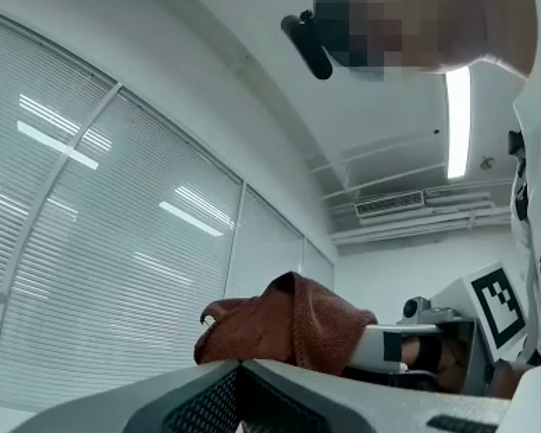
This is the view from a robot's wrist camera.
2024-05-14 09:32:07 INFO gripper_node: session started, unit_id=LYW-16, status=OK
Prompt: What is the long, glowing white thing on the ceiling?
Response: A light fixture

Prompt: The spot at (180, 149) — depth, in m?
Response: ~1.23 m

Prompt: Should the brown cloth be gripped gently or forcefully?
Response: Gently

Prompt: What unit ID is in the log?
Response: The unit ID in the log is LYW-16.

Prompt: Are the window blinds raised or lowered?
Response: Lowered

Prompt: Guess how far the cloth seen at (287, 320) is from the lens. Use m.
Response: ~0.14 m

